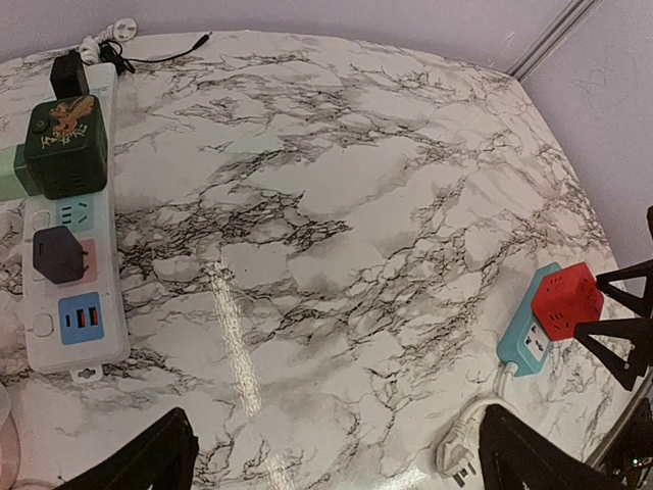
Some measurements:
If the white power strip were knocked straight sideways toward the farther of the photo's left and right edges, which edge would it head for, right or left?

right

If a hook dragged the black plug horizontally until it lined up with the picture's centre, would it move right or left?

right

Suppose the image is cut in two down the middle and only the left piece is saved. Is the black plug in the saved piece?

yes

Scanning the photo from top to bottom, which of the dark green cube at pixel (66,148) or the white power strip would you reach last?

the white power strip

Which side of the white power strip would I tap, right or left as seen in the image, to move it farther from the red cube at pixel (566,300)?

right

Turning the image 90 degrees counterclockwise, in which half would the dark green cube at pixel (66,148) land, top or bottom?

bottom

